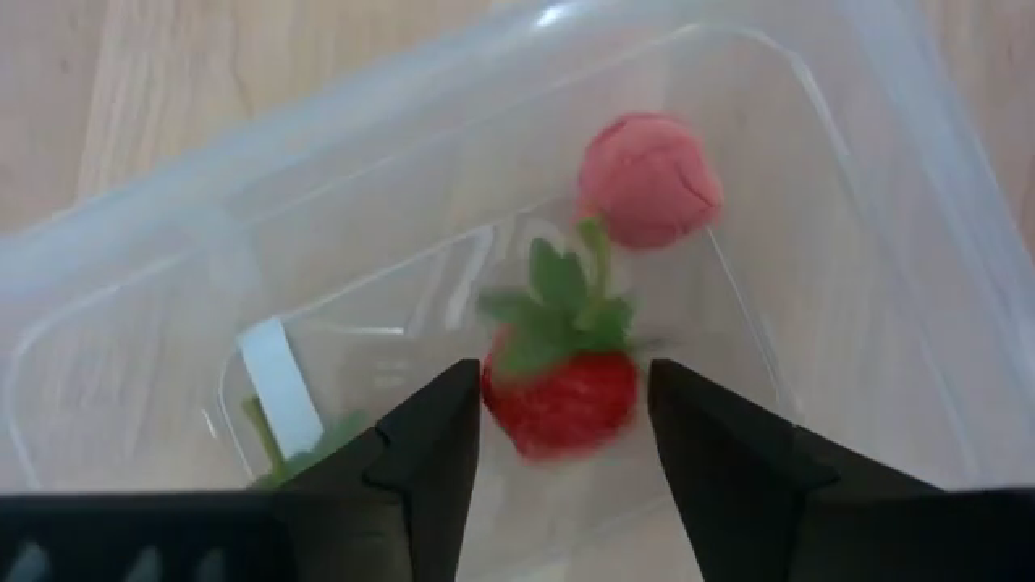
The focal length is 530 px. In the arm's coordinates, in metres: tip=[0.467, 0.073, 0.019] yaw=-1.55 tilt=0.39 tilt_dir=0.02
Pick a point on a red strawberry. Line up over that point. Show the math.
Red strawberry: pixel (557, 401)
Where the gripper would land: (569, 387)
Gap right in the image ≈ -0.002 m
Gap up in the image ≈ -0.003 m
Image right, in the arm's axes = (cos(yaw), sin(yaw)) = (cos(-1.55), sin(-1.55)) = (0.021, -1.000)
Image up, in the arm's axes = (-sin(yaw), cos(yaw)) = (1.000, 0.021)
Move = gap right * image right + gap up * image up = -0.002 * (0.021, -1.000) + (-0.003) * (1.000, 0.021) = (-0.003, 0.002) m
New position = tip + move = (0.467, 0.073) + (-0.003, 0.002) = (0.464, 0.075) m
Length of the move = sqrt((-0.003)^2 + 0.002^2) = 0.004 m
Lined up to begin with (within 0.02 m)? 0.004 < 0.02, so yes
